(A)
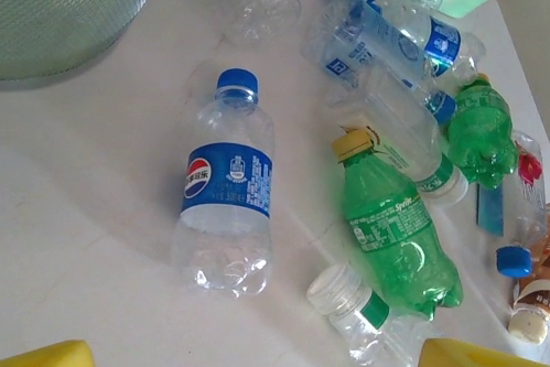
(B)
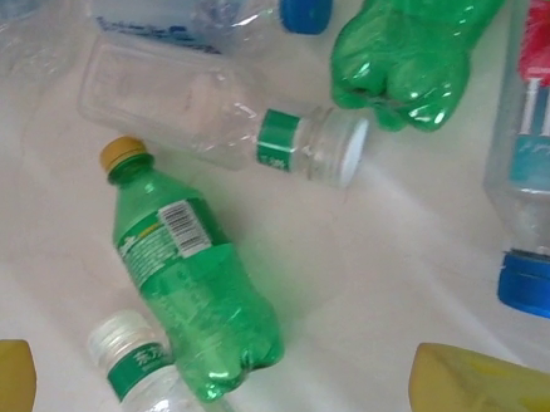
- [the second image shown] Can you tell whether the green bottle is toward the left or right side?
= left
